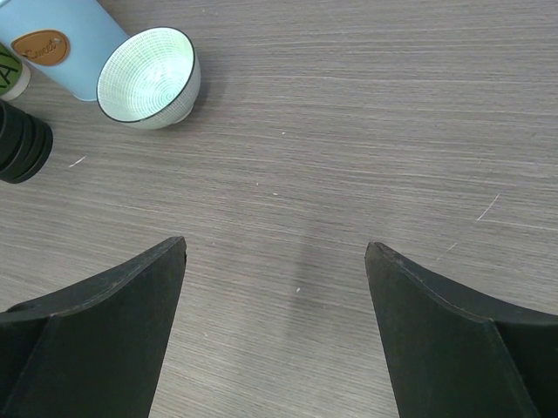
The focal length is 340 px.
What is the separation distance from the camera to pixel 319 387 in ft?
0.857

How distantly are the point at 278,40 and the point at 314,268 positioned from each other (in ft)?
0.836

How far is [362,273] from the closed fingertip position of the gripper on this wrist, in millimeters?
151

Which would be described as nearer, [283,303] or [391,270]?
[391,270]

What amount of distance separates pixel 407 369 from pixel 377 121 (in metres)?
0.255

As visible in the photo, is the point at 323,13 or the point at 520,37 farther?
the point at 323,13

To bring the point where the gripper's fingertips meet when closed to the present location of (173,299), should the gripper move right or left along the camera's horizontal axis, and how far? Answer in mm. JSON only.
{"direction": "left", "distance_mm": 39}

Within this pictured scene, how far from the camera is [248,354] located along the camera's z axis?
0.283 m

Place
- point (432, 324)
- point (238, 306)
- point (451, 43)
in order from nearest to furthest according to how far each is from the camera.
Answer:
point (432, 324), point (238, 306), point (451, 43)

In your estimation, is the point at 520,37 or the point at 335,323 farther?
the point at 520,37

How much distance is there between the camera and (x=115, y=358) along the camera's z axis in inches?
3.45

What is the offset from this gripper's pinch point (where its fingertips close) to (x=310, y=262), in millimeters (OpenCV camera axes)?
(29, 28, 143)

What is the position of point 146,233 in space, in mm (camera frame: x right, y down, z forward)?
(-137, 26, 347)

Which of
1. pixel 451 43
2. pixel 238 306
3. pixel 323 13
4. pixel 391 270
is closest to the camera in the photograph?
pixel 391 270

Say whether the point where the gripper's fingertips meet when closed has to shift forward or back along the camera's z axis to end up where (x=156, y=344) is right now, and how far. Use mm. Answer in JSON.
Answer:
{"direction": "back", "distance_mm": 33}

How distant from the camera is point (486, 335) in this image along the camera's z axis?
0.063m

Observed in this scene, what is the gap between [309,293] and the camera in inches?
11.21

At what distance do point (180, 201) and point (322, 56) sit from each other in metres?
0.211

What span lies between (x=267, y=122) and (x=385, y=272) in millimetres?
257

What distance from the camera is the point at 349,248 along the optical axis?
28.7cm

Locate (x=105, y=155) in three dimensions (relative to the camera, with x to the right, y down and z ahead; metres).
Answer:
(-0.203, -0.062, 0.395)

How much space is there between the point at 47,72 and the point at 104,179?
13.7cm

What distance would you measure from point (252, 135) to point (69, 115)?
0.262 m

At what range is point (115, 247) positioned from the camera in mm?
352

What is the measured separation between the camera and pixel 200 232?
330 mm

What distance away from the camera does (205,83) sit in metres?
0.387

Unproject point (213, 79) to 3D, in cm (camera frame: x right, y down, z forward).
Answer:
(-7.6, -14.6, 38.5)
